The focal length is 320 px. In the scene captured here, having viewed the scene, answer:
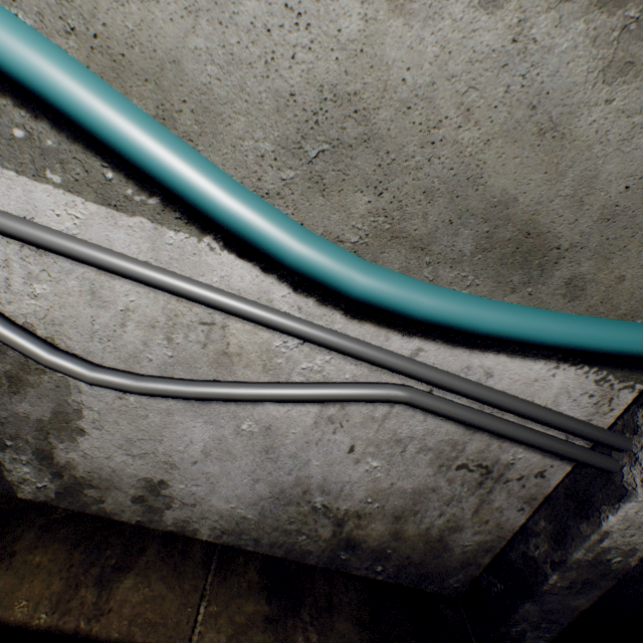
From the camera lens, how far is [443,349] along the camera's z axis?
1.12m

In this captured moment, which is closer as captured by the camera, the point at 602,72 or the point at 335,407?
the point at 602,72

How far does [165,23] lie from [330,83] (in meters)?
0.41

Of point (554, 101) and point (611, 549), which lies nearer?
point (554, 101)

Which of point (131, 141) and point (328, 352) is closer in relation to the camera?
point (131, 141)

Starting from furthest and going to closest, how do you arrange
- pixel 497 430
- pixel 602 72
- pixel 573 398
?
pixel 573 398 → pixel 497 430 → pixel 602 72

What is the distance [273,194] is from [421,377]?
728 millimetres

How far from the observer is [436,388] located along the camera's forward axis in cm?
119

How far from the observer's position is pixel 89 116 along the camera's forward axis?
70 cm

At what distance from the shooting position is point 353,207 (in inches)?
36.8

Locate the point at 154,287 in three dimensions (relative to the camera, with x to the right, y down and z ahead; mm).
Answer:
(-489, -98, 939)

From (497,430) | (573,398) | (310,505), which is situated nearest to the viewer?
(497,430)

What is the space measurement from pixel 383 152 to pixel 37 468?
1.70m

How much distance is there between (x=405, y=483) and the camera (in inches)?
53.6

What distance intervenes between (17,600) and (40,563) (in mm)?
114

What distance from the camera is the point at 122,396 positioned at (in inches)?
45.7

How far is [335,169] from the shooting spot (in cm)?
89

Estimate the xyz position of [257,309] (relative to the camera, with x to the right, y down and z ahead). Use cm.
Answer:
(-19, -3, 96)

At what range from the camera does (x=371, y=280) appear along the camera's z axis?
2.82 ft

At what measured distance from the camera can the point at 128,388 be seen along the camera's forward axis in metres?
1.02

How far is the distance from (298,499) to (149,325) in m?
0.94

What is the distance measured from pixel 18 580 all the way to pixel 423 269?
1.72m

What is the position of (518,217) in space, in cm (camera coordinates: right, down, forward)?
(58, -31, 95)
